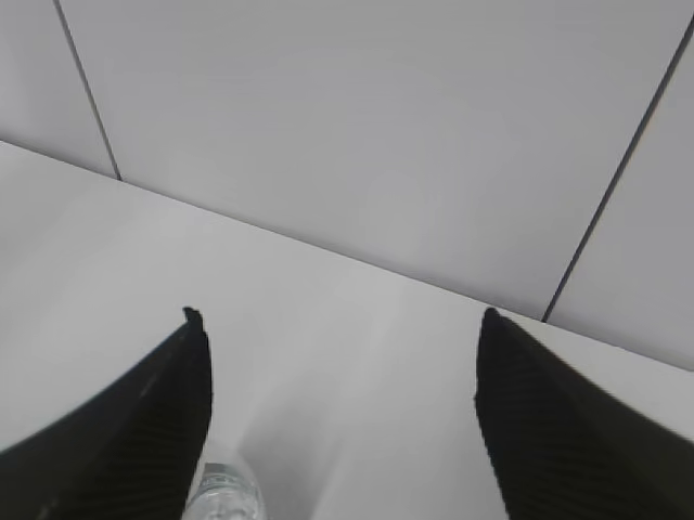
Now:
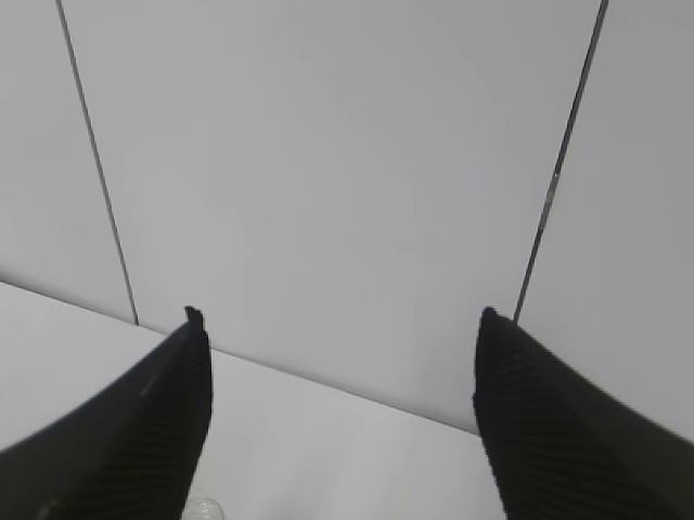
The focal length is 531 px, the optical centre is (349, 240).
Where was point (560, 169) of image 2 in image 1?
out of view
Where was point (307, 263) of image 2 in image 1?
[324, 94]
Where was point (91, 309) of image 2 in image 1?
[65, 160]
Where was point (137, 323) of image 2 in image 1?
[119, 178]
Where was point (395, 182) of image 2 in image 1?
out of view
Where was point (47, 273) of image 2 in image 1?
[7, 114]
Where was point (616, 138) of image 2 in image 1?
out of view
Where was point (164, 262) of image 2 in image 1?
[139, 97]
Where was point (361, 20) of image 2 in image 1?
out of view
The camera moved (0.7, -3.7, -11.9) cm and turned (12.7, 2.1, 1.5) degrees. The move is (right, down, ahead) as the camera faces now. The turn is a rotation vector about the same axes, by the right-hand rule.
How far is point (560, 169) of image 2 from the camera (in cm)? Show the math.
Same point in image 1: out of view, so can't triangulate
Depth: about 35.3 cm
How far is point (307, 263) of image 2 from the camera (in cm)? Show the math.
Same point in image 1: (324, 94)
Lens distortion: small
Without the rotation = (324, 94) rotated by (-12.7, -2.1, -1.5) degrees = (303, 216)
Parallax in y = 216 - 263 = -47 px
Pixels from centre = 216 - 240 = -24 px
Depth = (focal length * move down - pixels from centre * move ahead) / parallax = (531 * (-3.7) - (-24) * (-11.9)) / (-47) = (-1964.7 - 285.6) / (-47) = -2250.3 / (-47) = 47.9 cm
